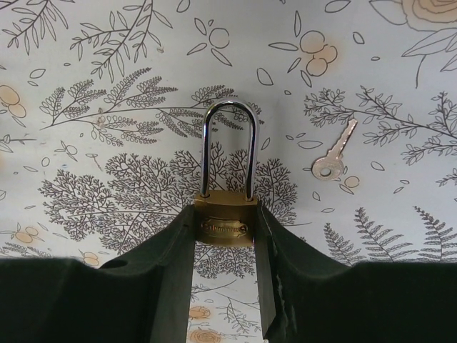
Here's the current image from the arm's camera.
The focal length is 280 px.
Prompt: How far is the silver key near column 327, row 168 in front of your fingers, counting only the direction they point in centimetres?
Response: 1.1 centimetres

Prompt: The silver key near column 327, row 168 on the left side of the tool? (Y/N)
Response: N

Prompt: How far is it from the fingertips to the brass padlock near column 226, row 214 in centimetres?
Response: 1.5 centimetres

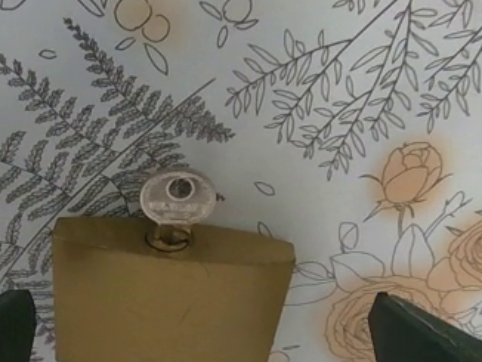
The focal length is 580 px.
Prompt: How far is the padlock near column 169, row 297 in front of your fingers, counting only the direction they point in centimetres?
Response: 0.7 centimetres

